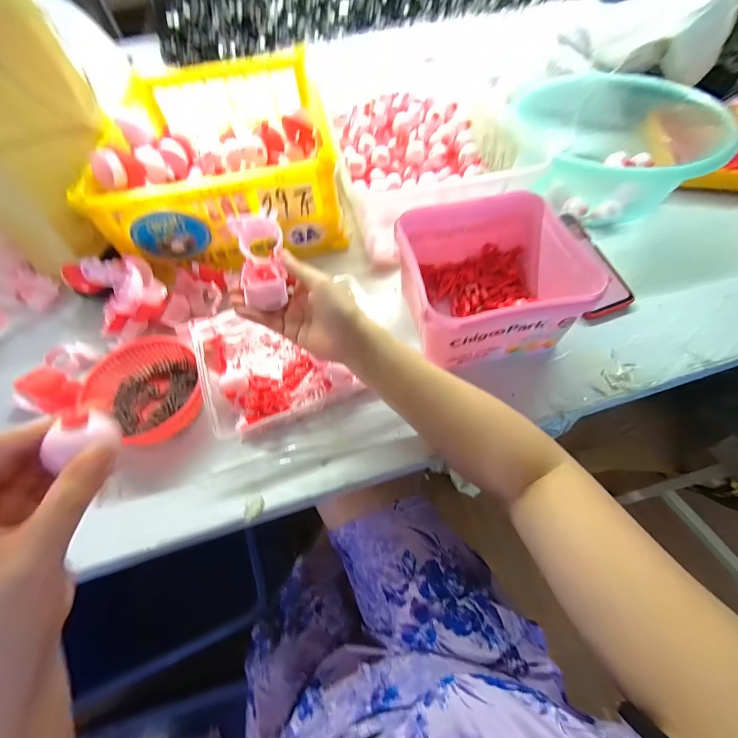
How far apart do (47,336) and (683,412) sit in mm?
1219

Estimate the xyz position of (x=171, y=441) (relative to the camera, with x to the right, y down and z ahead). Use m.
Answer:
(-0.236, 0.086, 0.397)

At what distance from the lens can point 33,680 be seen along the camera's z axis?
17.0 cm

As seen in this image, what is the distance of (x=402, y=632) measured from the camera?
1.254 ft

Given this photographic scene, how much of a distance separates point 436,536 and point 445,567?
0.114ft

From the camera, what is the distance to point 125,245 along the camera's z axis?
1.588 feet

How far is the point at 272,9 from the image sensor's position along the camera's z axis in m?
1.022

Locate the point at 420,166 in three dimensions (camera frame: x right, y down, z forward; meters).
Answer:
(0.095, -0.372, 0.609)

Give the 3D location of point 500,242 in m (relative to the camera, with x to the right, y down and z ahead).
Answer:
(0.191, -0.184, 0.483)

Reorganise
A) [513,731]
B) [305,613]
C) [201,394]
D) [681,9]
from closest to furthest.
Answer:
[513,731], [201,394], [305,613], [681,9]

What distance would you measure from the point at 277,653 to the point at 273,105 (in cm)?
100.0

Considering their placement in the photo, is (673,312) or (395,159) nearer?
(673,312)

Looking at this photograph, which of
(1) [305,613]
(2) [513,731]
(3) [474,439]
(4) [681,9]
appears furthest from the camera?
(4) [681,9]

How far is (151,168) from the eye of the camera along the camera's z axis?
50.6 centimetres

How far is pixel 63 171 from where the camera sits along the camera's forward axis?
1.527 feet

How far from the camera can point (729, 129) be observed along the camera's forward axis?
0.448 m

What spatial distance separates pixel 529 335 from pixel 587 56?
71.8 centimetres

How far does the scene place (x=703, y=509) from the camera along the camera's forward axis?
843mm

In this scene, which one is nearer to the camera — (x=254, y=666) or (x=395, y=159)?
(x=254, y=666)

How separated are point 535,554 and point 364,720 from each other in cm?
23.2

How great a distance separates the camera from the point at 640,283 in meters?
0.478

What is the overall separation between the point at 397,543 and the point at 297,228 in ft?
1.549

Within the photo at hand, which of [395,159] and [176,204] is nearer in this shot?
[176,204]
